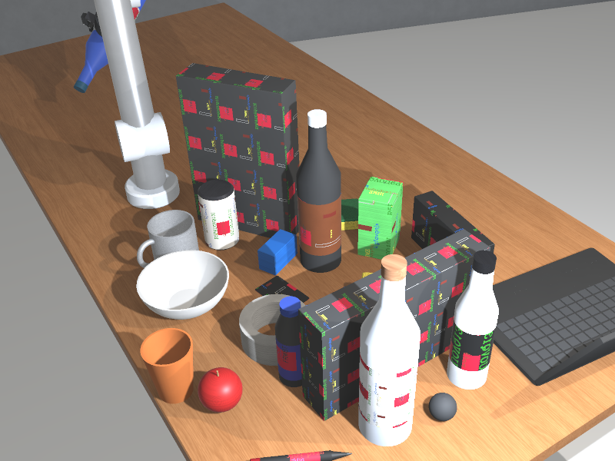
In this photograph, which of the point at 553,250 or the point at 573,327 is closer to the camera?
the point at 573,327

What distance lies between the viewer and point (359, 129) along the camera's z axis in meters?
1.69

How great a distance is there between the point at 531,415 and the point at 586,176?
1.94 m

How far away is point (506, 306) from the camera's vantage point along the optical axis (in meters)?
1.17

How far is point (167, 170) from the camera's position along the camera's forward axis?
150.3 cm

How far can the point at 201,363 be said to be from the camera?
111.0 cm

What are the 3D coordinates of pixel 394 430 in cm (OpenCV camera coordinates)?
(11.9, 27.2, 95.8)

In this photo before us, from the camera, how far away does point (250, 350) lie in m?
1.10

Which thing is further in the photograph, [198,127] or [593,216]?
[593,216]

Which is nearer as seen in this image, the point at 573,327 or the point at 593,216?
the point at 573,327

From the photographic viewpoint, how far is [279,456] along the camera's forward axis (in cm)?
95.3

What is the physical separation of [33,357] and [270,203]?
3.715 feet

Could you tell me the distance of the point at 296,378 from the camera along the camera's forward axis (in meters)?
1.05

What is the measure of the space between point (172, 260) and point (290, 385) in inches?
13.18

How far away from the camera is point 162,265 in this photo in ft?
4.08

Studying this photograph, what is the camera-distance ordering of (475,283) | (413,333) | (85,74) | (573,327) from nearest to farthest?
(413,333)
(475,283)
(573,327)
(85,74)

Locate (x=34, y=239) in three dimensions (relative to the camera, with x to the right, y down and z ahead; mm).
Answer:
(-976, 32, 2518)

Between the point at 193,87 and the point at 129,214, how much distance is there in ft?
1.13

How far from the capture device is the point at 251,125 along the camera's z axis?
122.0 cm

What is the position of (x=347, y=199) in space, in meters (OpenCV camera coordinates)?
(0.079, -0.062, 1.410)

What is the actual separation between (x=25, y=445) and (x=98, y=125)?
2.768ft

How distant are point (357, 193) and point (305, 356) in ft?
1.84

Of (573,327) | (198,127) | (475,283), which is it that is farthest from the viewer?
(198,127)
